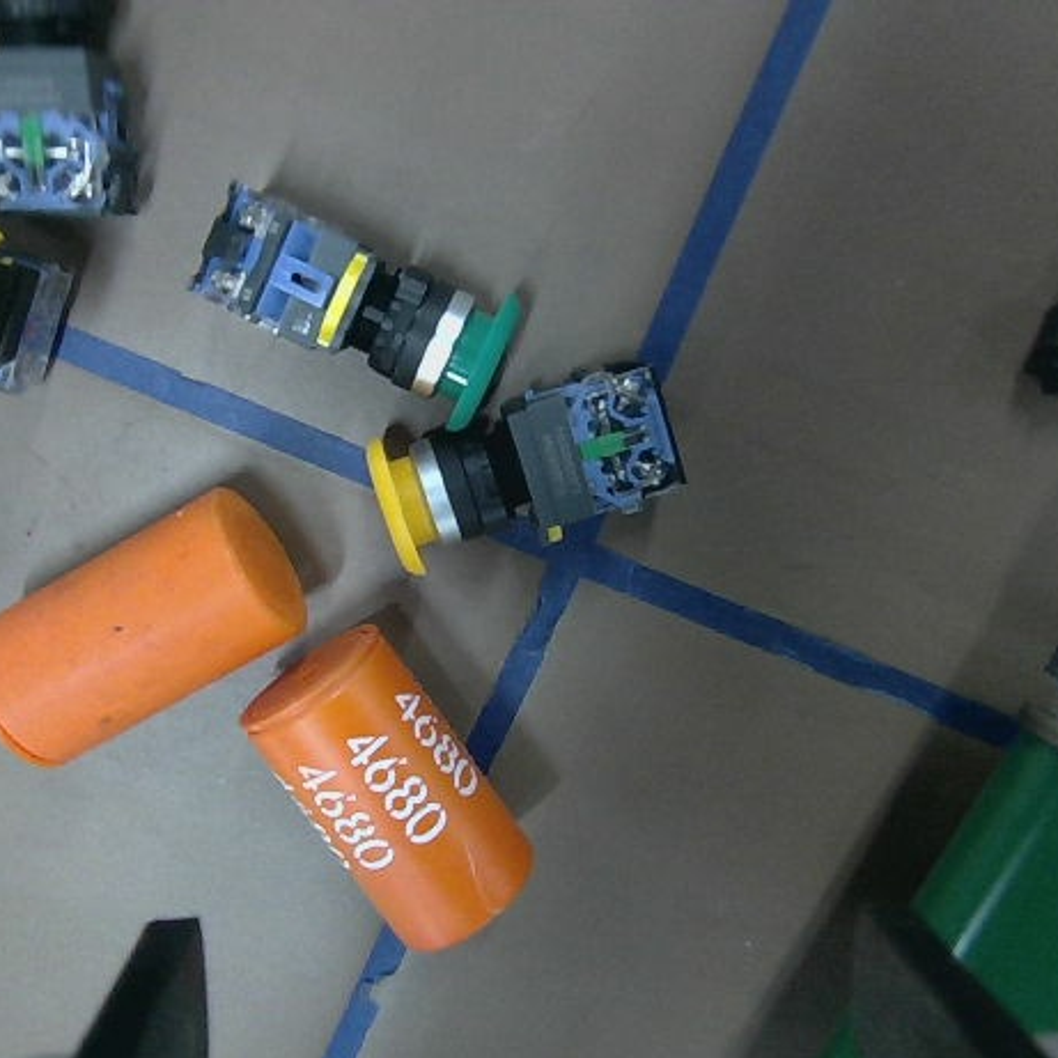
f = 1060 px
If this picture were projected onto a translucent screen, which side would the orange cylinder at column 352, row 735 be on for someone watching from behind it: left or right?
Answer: right
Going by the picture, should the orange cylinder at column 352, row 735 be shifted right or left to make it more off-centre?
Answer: left
